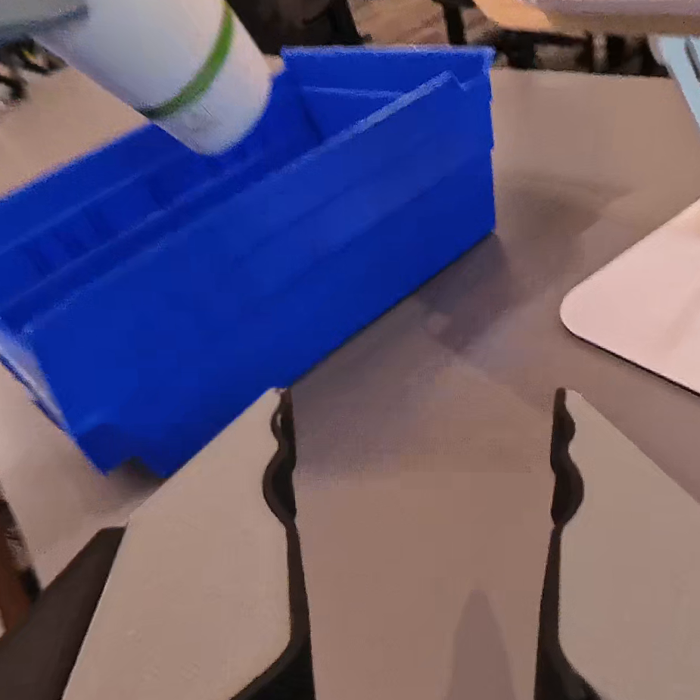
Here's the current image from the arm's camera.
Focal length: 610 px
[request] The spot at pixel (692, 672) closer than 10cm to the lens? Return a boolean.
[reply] True
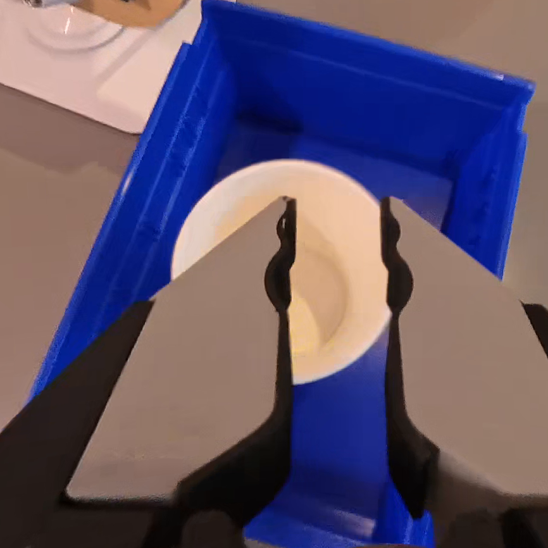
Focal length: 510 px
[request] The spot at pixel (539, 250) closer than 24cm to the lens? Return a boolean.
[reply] False
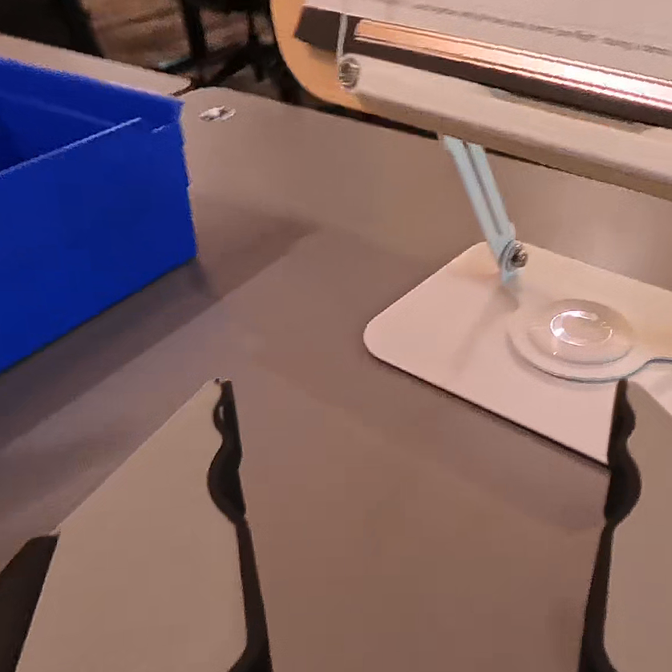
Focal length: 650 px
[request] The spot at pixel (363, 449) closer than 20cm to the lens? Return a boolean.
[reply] False
